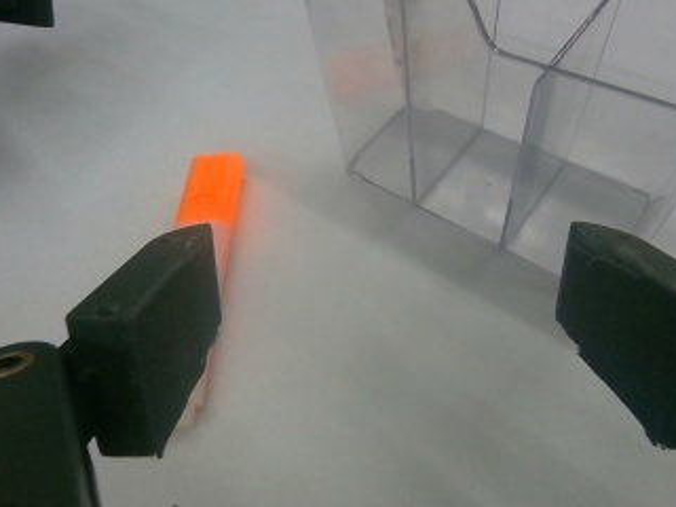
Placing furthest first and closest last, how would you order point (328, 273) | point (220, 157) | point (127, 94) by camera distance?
point (127, 94) → point (220, 157) → point (328, 273)

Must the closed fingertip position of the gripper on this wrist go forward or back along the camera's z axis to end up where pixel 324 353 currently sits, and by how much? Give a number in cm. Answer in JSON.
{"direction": "forward", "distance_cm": 6.0}

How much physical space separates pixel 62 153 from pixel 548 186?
253 millimetres

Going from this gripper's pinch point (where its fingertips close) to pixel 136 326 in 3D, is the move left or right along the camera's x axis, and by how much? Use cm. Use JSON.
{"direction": "left", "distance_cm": 4.2}

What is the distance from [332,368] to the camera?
0.553 feet

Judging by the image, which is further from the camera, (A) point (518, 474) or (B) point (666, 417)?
(A) point (518, 474)

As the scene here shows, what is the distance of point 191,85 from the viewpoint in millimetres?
276

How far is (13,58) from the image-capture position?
1.073 ft

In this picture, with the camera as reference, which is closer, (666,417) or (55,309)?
(666,417)

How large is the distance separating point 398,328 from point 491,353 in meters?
0.04

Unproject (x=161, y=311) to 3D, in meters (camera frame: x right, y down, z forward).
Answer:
(-0.028, 0.009, 0.074)

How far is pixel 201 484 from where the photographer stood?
0.15 m

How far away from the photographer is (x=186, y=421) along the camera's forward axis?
0.541 feet

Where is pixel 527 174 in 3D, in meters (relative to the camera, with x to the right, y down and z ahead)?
(0.059, -0.025, 0.140)

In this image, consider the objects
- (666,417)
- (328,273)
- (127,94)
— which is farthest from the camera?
(127,94)

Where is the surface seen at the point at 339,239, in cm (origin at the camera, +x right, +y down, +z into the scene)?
(0.1, -0.6, 19.9)

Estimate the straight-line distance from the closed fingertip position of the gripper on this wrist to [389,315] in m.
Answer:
0.07

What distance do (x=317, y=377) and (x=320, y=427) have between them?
0.058 ft

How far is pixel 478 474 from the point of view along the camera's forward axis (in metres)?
0.14

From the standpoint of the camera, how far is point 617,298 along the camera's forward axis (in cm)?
8.0

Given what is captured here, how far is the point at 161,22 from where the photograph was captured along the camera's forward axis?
322mm

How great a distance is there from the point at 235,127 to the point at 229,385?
14.1 cm

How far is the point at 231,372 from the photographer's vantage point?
174mm

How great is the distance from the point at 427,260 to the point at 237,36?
0.21 m

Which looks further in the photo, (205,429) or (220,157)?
(220,157)

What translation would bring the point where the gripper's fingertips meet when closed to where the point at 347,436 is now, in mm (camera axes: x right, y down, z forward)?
(-10, 55, 43)

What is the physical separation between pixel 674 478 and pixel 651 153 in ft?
0.32
